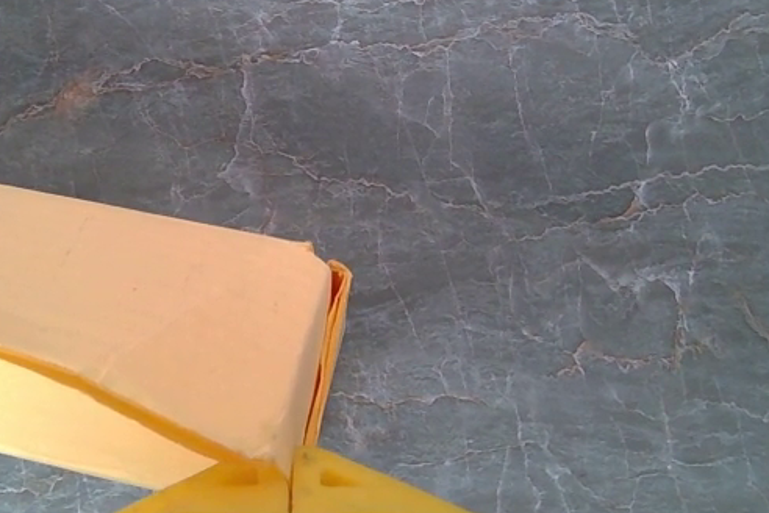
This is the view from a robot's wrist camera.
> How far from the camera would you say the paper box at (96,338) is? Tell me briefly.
9.9cm or so.
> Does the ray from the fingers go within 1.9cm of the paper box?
no
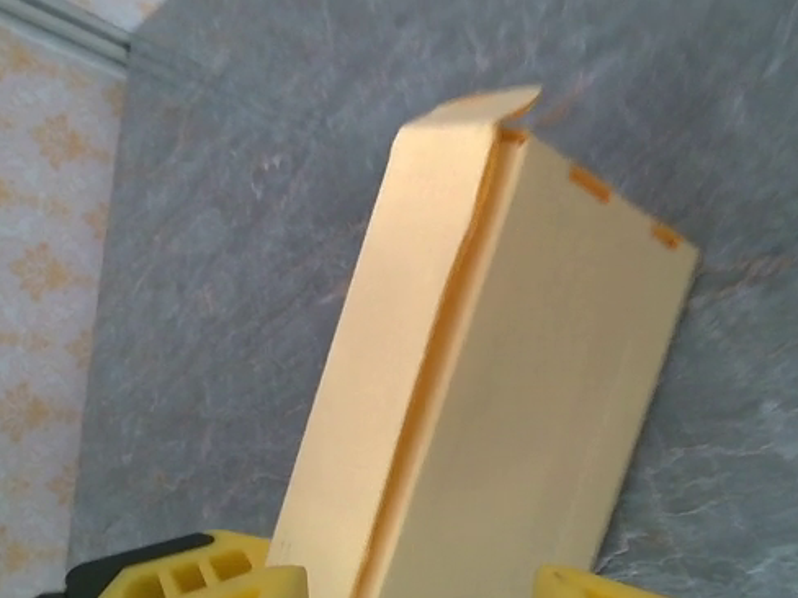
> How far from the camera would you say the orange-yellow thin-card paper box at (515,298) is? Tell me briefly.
15.0cm or so.
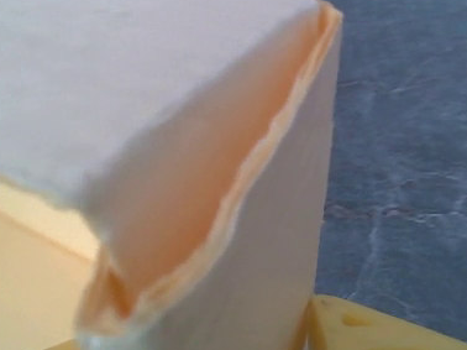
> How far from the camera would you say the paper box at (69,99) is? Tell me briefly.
5.6cm or so.
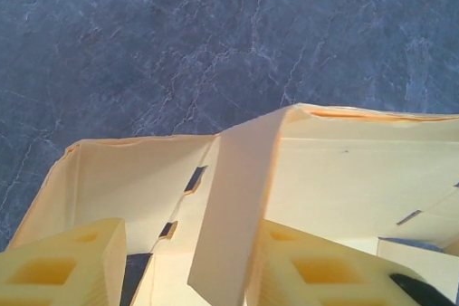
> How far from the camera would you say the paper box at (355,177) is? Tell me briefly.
15.0cm or so.
